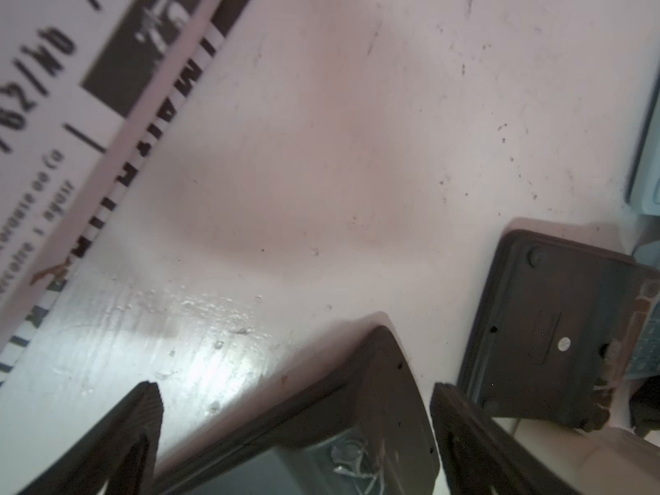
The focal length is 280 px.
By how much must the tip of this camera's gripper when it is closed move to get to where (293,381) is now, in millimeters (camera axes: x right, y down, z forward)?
(-13, 16, 48)

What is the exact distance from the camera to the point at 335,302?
143 mm

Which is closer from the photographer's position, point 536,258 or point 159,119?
point 159,119

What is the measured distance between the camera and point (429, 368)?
18.0 cm

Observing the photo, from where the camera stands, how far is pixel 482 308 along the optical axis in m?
0.184

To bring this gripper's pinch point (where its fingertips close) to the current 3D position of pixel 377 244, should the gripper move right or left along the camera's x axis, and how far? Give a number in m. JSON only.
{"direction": "right", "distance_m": 0.031}

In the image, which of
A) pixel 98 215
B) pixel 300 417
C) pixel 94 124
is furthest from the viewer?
pixel 300 417

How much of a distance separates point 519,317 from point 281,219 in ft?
0.524

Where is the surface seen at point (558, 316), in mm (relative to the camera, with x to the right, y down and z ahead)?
(145, 41, 188)

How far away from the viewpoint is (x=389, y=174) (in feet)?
0.456

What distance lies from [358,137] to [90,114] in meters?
0.099

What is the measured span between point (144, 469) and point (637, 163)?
333 millimetres

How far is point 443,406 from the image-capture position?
9.6 centimetres

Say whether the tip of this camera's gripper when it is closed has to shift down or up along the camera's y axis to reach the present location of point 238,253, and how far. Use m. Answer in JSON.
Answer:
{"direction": "up", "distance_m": 0.047}

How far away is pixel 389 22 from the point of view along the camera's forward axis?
12.3 centimetres

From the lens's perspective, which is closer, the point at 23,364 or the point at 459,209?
the point at 23,364

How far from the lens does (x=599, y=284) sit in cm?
18.9

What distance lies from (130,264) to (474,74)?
0.593ft

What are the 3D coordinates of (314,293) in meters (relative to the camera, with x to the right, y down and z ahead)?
(-0.008, 0.021, 0.137)

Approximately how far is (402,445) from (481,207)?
0.132 metres

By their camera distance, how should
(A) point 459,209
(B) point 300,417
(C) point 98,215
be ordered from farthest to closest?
(A) point 459,209 → (B) point 300,417 → (C) point 98,215

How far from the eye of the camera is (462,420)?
3.39 inches

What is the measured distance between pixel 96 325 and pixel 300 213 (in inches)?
3.60

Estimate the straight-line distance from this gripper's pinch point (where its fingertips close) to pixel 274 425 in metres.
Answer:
0.046

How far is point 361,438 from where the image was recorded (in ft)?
0.430

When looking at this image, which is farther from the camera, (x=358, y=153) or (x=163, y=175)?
(x=358, y=153)

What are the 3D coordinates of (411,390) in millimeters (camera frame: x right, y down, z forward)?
(47, 77, 164)
